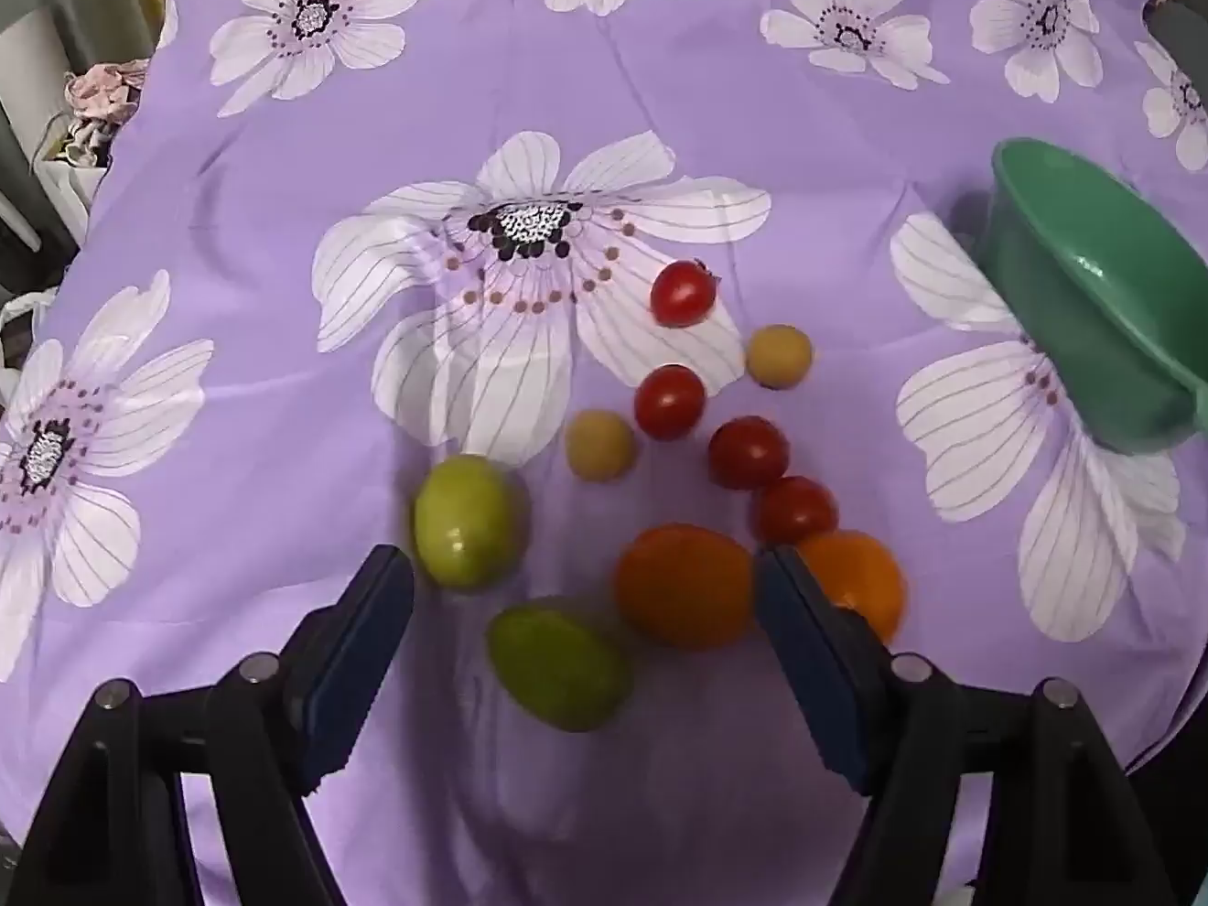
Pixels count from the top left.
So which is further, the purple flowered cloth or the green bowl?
the purple flowered cloth
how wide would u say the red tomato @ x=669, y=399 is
approximately 0.026 m
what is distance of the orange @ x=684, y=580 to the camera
approximately 0.150 m
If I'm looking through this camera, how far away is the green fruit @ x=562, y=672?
approximately 0.142 m
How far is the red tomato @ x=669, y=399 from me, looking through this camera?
approximately 0.207 m
